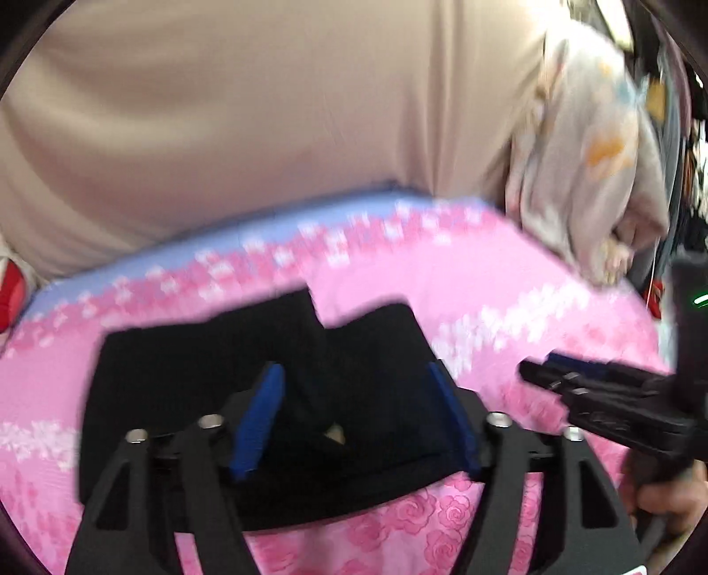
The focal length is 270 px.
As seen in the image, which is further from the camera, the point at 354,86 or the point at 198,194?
the point at 198,194

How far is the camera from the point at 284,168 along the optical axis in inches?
16.03

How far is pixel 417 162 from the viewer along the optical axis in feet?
1.633

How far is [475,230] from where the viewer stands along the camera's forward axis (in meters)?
0.488

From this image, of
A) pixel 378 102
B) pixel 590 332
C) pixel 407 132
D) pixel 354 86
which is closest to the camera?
pixel 590 332

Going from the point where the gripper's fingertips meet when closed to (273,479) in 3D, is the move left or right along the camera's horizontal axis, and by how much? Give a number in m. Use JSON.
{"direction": "left", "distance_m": 0.057}

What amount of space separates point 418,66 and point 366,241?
1.119ft

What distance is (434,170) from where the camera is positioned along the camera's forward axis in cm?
51.1

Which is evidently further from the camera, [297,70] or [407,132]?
[407,132]

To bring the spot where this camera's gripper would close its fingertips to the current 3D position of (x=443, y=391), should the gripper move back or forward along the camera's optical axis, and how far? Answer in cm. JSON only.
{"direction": "back", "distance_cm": 3.4}

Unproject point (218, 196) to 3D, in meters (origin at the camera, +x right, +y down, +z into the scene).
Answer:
(-0.231, -0.170, 0.399)

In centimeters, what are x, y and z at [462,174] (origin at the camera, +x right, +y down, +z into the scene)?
(23.1, -26.5, 52.2)

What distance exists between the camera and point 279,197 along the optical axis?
1.532 ft

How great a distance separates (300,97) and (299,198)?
20.3 centimetres

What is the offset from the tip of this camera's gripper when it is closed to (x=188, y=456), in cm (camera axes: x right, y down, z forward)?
(-4.3, 0.7, -7.8)

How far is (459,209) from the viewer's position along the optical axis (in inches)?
21.60

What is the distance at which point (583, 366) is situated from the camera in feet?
0.524

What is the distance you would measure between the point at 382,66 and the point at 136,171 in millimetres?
427

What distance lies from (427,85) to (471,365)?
0.470 metres

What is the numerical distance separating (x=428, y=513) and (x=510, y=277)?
353 mm

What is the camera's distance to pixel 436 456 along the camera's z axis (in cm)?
17.3

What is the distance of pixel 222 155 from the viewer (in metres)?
0.341

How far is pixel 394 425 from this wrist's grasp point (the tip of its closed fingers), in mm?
93

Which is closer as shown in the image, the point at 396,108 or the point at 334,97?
the point at 334,97

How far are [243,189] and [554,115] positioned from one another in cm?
61.4

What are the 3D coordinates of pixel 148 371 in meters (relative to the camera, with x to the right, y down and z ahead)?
(-0.216, 0.078, 0.218)

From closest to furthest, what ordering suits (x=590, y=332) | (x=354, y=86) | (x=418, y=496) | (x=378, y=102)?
(x=418, y=496), (x=590, y=332), (x=354, y=86), (x=378, y=102)
